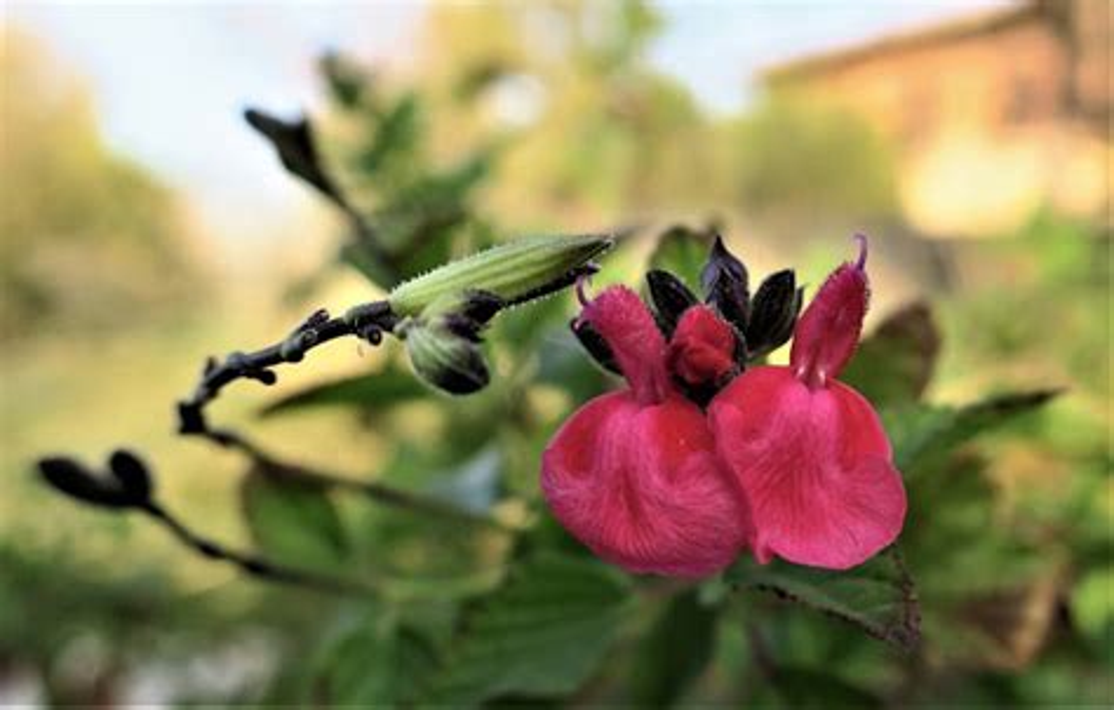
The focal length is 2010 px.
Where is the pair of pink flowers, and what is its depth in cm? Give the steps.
Position in the image: (725, 450)
Edge pixels: (546, 454), (884, 436)
Span in the image = √((884 - 546)² + (454 - 436)²) = 338 px
Physical span ≈ 2.5 cm
Depth = focal length · physical span / span in the image = 2010 · 2.5 / 338 = 14.9 cm
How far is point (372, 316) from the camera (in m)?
0.145
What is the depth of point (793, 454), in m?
0.146
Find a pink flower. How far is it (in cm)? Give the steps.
Position in the image: (814, 443)
Edge pixels: (816, 565), (861, 238)
Span in the image = √((861 - 816)² + (565 - 238)²) = 330 px
Physical span ≈ 2.4 cm
Depth = focal length · physical span / span in the image = 2010 · 2.4 / 330 = 14.6 cm
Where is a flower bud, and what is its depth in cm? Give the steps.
Position in the image: (504, 271)
Edge pixels: (388, 299), (612, 243)
Span in the image = √((612 - 388)² + (299 - 243)²) = 231 px
Physical span ≈ 1.7 cm
Depth = focal length · physical span / span in the image = 2010 · 1.7 / 231 = 14.8 cm
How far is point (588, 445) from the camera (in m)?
0.154
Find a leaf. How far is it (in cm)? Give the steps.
Position in the image: (534, 633)
Edge pixels: (426, 701), (621, 577)
Span in the image = √((621 - 426)² + (701 - 577)²) = 231 px
Physical span ≈ 2.2 cm
Depth = focal length · physical span / span in the image = 2010 · 2.2 / 231 = 19.1 cm
